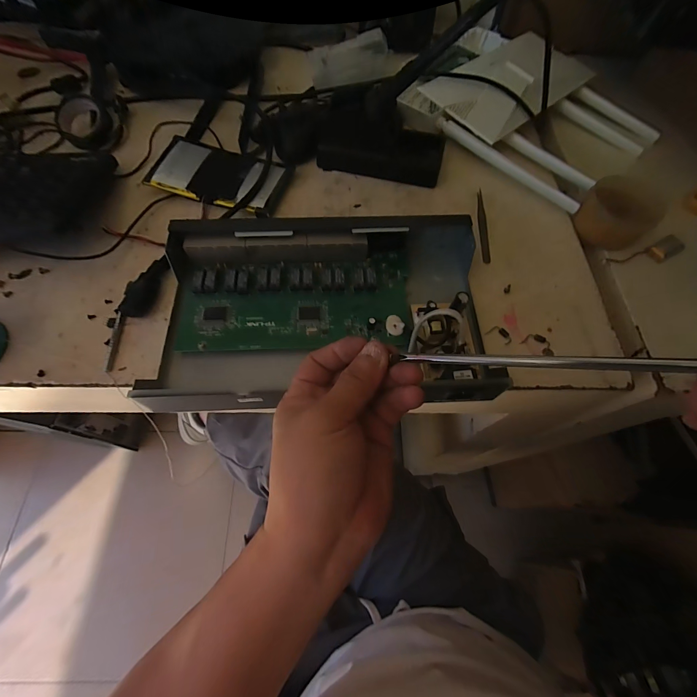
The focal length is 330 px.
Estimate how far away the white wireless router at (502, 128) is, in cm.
45.0
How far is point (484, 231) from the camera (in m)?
0.379
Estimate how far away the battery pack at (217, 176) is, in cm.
39.3
